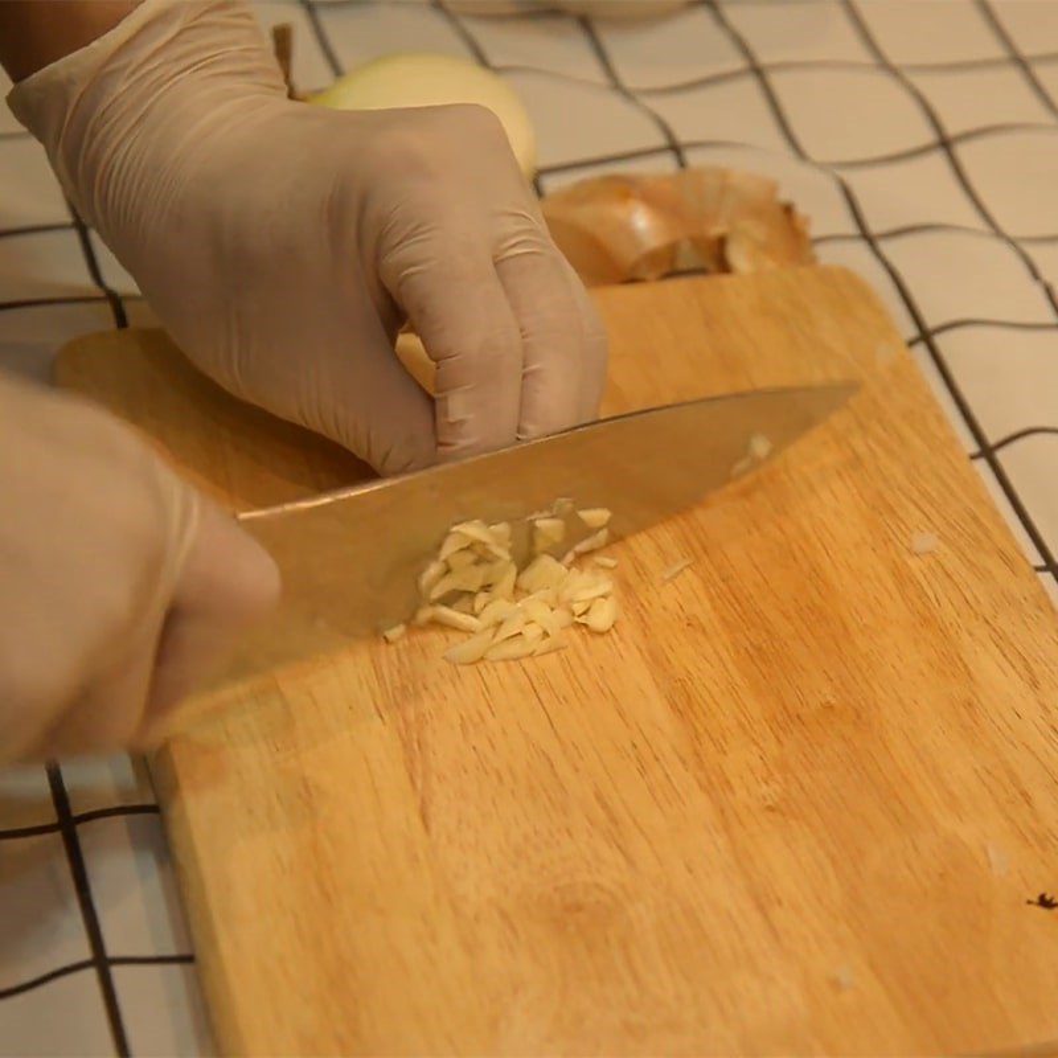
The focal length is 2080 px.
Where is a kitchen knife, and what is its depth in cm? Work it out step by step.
Position in the image: (505, 484)
Edge pixels: (225, 675), (854, 384)
Apparent size = √((854 − 225)² + (675 − 384)²) = 693 px
True size ≈ 19.6 cm
Distance from the camera = focal length × true size ÷ apparent size = 2080 × 19.6 ÷ 693 = 58.8 cm
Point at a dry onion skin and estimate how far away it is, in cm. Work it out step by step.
Position in the image: (675, 225)
Edge pixels: (548, 225), (807, 225)
Apparent size = 807 − 548 = 259 px
True size ≈ 8.9 cm
Distance from the camera = focal length × true size ÷ apparent size = 2080 × 8.9 ÷ 259 = 71.5 cm
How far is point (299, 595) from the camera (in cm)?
57.4
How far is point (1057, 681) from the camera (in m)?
0.598
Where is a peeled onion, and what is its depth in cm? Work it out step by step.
Position in the image: (435, 91)
Edge pixels: (348, 73), (528, 115)
Apparent size = √((528 − 348)² + (115 − 73)²) = 185 px
True size ≈ 6.4 cm
Distance from the camera = focal length × true size ÷ apparent size = 2080 × 6.4 ÷ 185 = 72.0 cm
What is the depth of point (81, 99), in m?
0.634
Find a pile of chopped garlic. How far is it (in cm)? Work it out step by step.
Position in the image: (515, 593)
Edge pixels: (385, 632), (615, 561)
Apparent size = √((615 − 385)² + (632 − 561)²) = 241 px
True size ≈ 6.9 cm
Distance from the camera = focal length × true size ÷ apparent size = 2080 × 6.9 ÷ 241 = 59.6 cm
